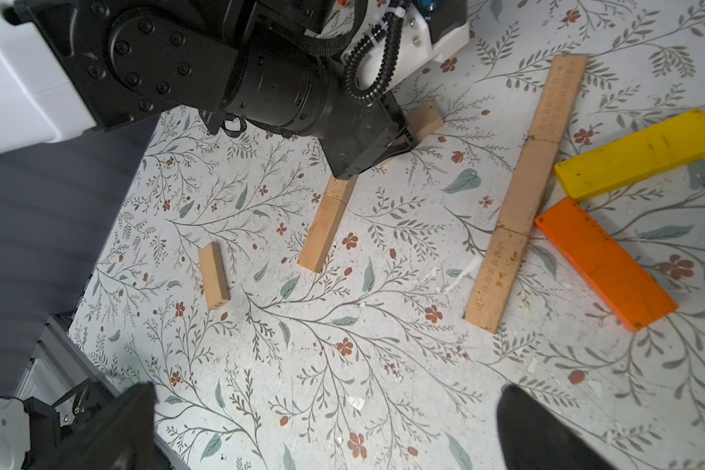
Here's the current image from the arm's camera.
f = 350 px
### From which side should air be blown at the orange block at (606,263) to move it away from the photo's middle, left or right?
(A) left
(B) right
A

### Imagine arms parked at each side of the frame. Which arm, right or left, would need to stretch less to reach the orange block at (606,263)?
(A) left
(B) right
B

